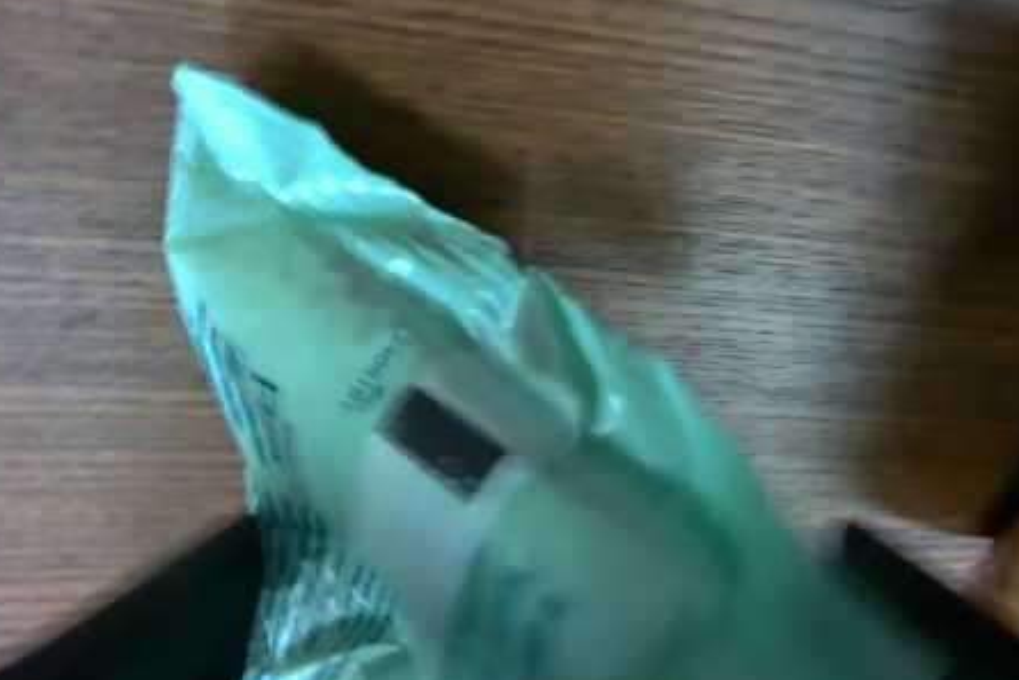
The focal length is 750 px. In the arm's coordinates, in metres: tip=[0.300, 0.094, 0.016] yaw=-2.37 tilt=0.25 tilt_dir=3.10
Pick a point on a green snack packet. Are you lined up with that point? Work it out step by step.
Green snack packet: at (532, 541)
Going straight down, the gripper lands at: (517, 404)
Offset right in the picture ~ -0.003 m
Offset up in the picture ~ 0.020 m (measured parallel to the ground, though from here the point appears below the landing spot)
Picture right, in the arm's axes = (cos(yaw), sin(yaw)) = (cos(-2.37), sin(-2.37)) = (-0.717, -0.697)
Picture up, in the arm's axes = (-sin(yaw), cos(yaw)) = (0.697, -0.717)
Move = offset right * picture right + offset up * picture up = -0.003 * (-0.717, -0.697) + 0.020 * (0.697, -0.717) = (0.016, -0.012) m
New position = tip + move = (0.300, 0.094) + (0.016, -0.012) = (0.316, 0.082) m
Length of the move = sqrt(0.016**2 + (-0.012)**2) = 0.02000 m
Lined up (within 0.02 m)? 0.02000 >= 0.02, so no
